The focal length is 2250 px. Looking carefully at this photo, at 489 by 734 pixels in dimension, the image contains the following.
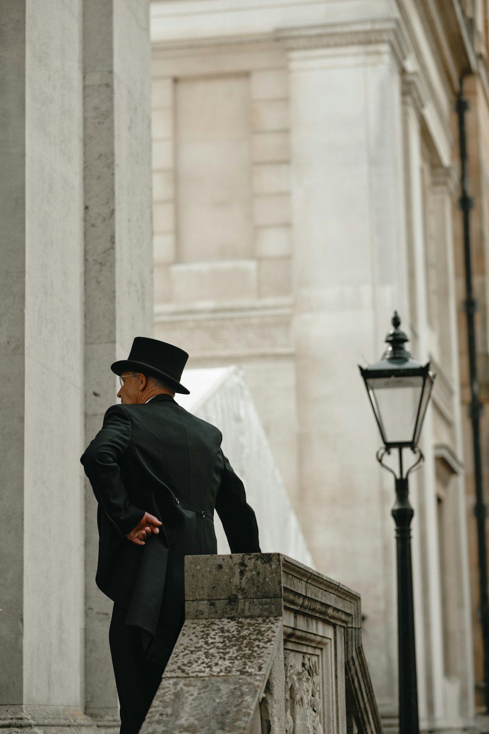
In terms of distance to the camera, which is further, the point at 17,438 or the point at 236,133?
the point at 236,133

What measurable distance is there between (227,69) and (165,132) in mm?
1071

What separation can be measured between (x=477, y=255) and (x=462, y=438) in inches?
160

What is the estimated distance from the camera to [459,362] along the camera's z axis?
4003 centimetres

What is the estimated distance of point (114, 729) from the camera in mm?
11801

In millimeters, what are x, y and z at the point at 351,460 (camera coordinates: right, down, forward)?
(1204, 1059, 25410)

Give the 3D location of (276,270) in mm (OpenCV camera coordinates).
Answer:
(380, -1142, 26689)

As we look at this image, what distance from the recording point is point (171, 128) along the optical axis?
27.7m

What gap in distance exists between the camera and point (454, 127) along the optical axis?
39.4 metres

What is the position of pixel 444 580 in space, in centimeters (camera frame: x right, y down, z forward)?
(301, 321, 3396)

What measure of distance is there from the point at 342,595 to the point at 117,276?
3376 millimetres

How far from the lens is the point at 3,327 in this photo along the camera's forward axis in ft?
35.1

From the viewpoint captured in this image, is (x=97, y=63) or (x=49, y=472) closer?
(x=49, y=472)

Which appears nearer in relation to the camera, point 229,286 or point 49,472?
point 49,472

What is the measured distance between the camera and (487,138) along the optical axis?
148ft

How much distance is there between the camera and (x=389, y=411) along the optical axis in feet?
50.7

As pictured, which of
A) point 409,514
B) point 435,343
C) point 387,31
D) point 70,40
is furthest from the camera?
point 435,343

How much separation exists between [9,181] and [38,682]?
2.44m

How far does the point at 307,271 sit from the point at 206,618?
61.7ft

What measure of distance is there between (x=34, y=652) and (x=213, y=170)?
57.4 ft

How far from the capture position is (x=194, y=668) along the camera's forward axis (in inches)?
279

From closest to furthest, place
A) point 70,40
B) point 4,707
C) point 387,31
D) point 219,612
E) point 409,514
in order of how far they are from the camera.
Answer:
point 219,612 < point 4,707 < point 70,40 < point 409,514 < point 387,31

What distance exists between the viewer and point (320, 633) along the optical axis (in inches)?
363
